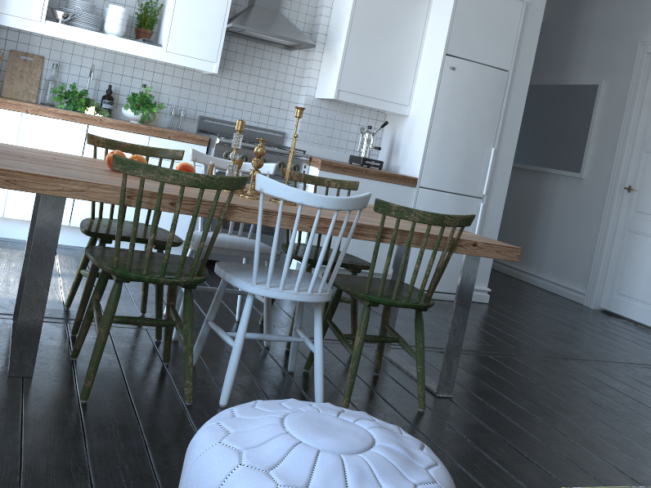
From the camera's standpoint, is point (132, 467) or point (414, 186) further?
point (414, 186)

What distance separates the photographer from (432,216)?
9.09ft

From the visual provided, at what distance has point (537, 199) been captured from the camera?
24.4ft

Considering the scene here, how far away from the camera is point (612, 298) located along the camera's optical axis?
6.46m

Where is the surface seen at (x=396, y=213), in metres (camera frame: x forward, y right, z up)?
(2.74, 0.27, 0.12)

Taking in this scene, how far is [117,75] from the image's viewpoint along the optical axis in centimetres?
512

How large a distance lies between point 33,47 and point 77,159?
224 cm

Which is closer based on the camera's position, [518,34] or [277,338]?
[277,338]

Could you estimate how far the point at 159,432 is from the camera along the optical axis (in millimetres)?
2337

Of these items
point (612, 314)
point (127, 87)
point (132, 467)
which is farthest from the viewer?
point (612, 314)

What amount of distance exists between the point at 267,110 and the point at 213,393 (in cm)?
326

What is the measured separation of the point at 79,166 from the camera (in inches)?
113

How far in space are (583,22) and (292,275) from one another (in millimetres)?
5481

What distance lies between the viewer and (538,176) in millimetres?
7453

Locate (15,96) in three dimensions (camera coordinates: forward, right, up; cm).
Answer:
(487, -212, 101)

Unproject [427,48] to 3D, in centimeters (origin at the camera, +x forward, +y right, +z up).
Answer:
(535, 78, 149)

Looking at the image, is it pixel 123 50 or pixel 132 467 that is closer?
pixel 132 467

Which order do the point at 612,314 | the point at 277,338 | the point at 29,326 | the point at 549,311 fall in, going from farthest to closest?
1. the point at 612,314
2. the point at 549,311
3. the point at 277,338
4. the point at 29,326

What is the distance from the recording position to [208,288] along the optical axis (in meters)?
3.48

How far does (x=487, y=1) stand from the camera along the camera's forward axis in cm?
519

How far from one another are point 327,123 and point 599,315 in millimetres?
2894

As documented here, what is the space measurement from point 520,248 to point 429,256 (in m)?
2.34

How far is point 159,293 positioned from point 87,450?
1135 mm
